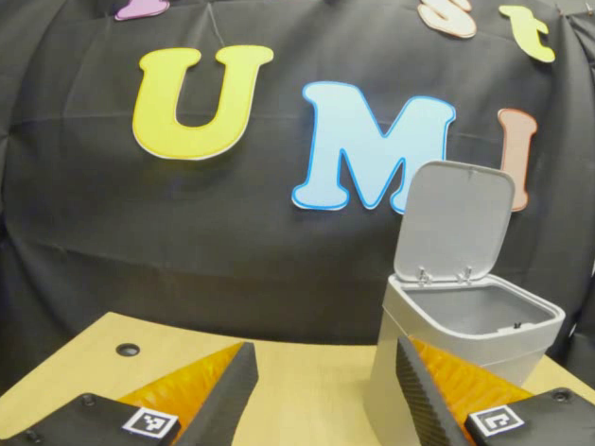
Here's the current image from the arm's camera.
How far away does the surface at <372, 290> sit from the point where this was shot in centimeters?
Depth: 74.6 centimetres.
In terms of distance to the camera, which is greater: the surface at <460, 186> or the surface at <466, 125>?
The surface at <466, 125> is the more distant one.
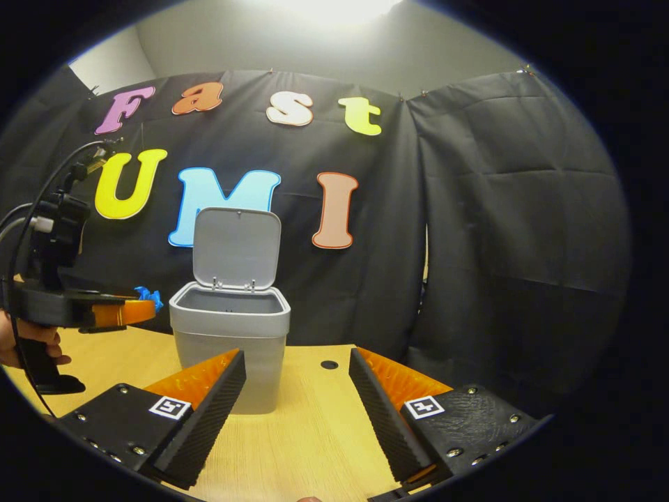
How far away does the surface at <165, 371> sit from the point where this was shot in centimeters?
Depth: 36.0 centimetres.
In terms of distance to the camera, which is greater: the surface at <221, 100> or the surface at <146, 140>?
The surface at <221, 100> is the more distant one.
